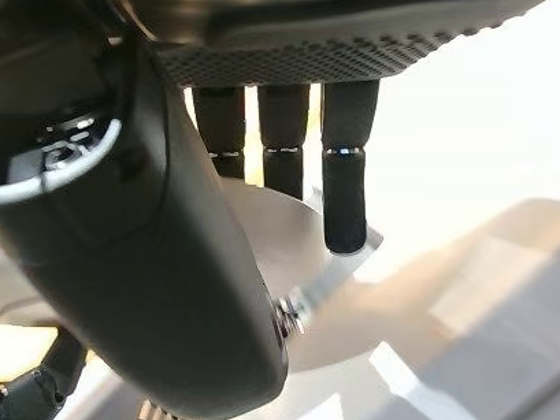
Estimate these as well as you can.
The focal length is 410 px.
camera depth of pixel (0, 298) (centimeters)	15.9
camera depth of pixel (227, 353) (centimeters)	7.4
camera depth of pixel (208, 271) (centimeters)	6.4
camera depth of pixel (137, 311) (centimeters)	6.1
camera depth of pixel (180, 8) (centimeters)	5.1
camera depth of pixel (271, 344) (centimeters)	8.5
